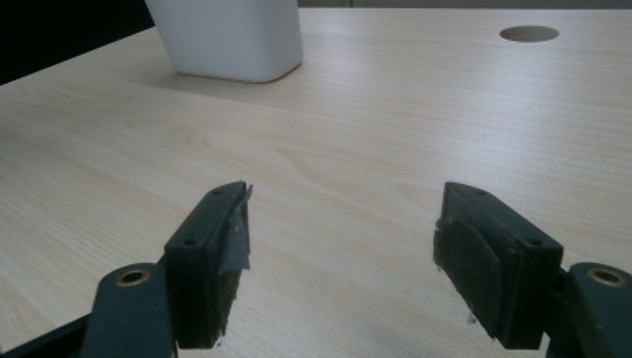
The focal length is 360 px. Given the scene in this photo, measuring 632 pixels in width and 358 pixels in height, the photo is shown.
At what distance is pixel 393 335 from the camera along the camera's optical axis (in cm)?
13.1

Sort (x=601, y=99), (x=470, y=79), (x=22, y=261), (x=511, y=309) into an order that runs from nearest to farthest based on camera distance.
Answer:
(x=511, y=309) → (x=22, y=261) → (x=601, y=99) → (x=470, y=79)

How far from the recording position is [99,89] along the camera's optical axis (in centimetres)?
38.4

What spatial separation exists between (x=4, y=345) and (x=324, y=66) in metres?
0.300

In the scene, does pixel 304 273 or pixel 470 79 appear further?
pixel 470 79

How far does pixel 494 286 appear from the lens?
0.242ft

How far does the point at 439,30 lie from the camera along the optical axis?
0.379 meters

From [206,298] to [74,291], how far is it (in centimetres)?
14.0

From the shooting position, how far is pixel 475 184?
0.188 m

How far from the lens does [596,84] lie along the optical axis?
249 millimetres

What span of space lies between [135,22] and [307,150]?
737 millimetres

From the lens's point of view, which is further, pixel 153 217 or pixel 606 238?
pixel 153 217

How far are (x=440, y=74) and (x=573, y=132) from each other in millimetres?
115

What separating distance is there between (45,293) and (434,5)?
1.811 metres

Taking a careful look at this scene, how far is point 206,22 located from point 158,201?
0.182 metres

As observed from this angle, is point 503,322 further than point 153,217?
No

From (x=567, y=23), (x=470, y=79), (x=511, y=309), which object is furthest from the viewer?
(x=567, y=23)

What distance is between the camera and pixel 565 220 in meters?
0.161

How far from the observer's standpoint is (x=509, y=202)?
6.88 inches

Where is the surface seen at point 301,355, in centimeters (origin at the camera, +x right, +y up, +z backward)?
(-0.5, -6.5, -13.0)

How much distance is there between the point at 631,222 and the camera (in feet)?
0.512

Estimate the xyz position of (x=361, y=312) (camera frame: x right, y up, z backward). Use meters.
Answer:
(0.018, -0.053, -0.140)

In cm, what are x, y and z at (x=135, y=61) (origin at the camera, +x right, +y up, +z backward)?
(-22.7, 14.7, -44.4)
